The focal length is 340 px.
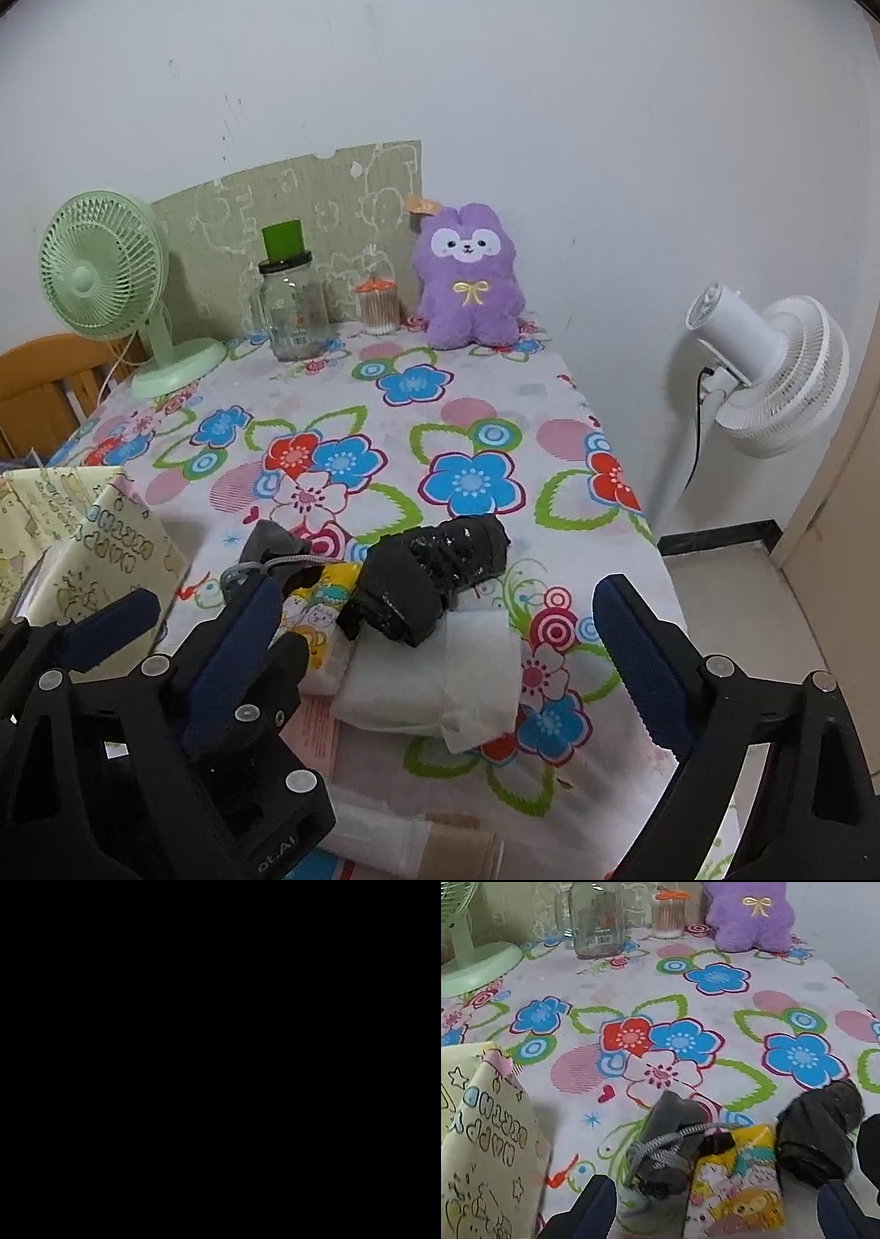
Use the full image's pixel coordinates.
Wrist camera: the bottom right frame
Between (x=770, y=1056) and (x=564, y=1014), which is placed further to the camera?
(x=564, y=1014)

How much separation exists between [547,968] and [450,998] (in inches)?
6.46

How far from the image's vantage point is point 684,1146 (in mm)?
187

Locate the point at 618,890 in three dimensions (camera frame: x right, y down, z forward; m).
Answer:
(-0.068, -0.243, 0.452)

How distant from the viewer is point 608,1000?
390mm

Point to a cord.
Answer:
(668, 1147)

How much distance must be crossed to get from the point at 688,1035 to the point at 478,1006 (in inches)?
11.81

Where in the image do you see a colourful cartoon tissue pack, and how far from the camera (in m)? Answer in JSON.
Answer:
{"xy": [737, 1191], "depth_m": 0.159}

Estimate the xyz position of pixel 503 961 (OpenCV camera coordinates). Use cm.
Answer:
(-25.8, -16.1, 49.8)

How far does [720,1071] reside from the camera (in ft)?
0.934

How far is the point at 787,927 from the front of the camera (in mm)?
477

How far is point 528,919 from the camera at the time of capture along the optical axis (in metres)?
0.580

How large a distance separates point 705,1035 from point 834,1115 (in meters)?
0.163

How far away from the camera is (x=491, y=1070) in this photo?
0.160 meters

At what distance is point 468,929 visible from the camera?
47.3cm

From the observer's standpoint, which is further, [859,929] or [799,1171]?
[859,929]

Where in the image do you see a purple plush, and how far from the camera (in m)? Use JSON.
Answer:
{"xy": [747, 893], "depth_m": 0.454}

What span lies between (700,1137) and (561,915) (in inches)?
21.41

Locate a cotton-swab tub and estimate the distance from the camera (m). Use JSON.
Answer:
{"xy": [669, 915], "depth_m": 0.518}

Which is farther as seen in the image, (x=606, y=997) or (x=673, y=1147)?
(x=606, y=997)

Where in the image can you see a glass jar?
(595, 909)

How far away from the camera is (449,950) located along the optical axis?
1.952 ft
